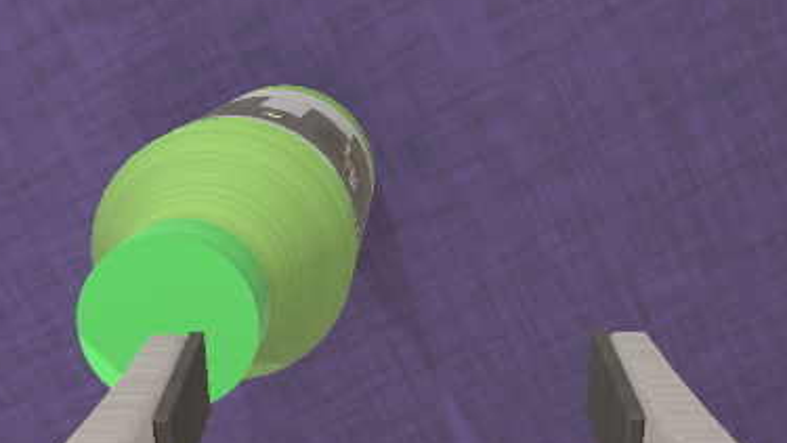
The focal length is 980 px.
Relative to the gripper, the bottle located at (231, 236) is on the left.
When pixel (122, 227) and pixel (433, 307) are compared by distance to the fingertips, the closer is pixel (122, 227).
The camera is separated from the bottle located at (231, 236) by 16.8 cm.
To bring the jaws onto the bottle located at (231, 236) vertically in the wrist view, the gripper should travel 1.1 cm up.
